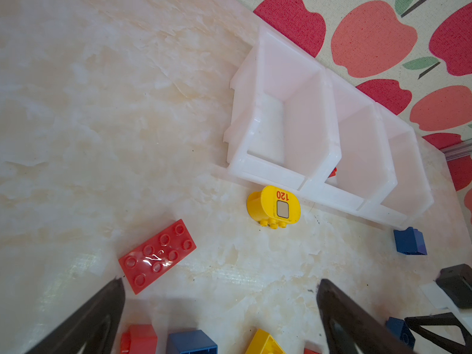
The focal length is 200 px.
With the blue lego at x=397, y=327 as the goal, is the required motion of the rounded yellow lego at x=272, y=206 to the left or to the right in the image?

right

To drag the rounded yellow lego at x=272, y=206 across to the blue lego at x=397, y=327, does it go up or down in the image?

down

